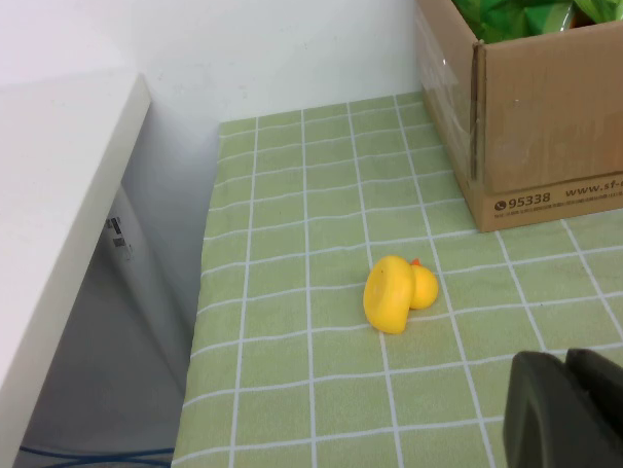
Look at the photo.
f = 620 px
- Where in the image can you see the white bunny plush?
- no white bunny plush visible
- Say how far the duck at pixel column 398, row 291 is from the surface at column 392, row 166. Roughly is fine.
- 0.19 meters
